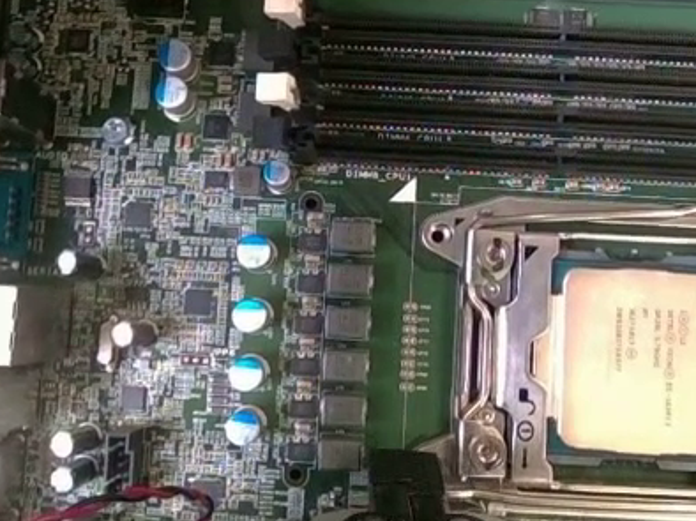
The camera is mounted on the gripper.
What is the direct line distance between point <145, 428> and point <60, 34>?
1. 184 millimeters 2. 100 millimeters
2
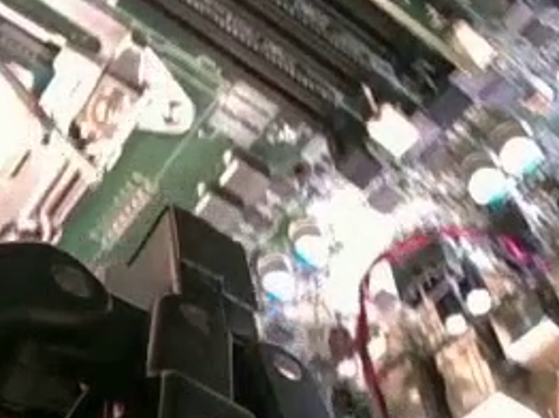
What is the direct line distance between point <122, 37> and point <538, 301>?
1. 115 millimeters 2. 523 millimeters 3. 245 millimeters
1
